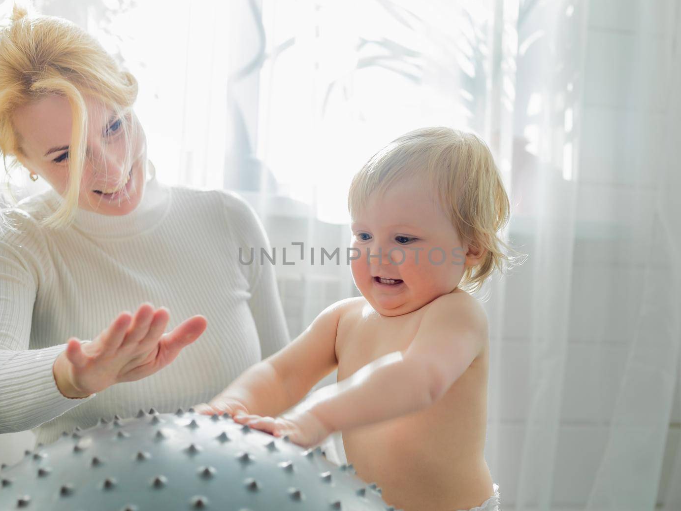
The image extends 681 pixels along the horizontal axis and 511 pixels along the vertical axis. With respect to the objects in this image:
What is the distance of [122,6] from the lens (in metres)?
1.39

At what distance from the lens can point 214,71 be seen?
1.45 meters

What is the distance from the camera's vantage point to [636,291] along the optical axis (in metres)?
1.63

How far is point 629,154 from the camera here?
1657 millimetres

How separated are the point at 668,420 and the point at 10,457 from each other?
1468 mm

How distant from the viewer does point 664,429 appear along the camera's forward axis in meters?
1.56

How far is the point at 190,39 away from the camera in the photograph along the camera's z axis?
56.0 inches

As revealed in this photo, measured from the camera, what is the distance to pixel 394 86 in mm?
1536

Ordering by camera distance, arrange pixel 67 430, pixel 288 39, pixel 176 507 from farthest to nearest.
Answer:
1. pixel 288 39
2. pixel 67 430
3. pixel 176 507

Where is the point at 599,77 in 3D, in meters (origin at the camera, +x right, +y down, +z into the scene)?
(0.66, -0.45, 1.65)

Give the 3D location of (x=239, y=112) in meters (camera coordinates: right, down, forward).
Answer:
(-0.23, -0.32, 1.46)

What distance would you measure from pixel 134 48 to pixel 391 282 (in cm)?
92

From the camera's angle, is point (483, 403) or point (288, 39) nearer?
point (483, 403)

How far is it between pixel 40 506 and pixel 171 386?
539mm

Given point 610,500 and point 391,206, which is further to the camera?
point 610,500

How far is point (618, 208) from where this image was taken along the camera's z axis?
1647 millimetres

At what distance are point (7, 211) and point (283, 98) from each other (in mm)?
684

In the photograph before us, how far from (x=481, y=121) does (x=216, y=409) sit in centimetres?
113

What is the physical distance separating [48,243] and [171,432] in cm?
58

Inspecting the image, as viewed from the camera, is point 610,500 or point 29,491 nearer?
point 29,491

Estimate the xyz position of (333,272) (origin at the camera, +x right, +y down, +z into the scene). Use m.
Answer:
(-0.02, 0.04, 1.50)

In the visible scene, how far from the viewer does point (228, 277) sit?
3.73 ft

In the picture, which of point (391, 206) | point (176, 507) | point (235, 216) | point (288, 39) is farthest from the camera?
point (288, 39)
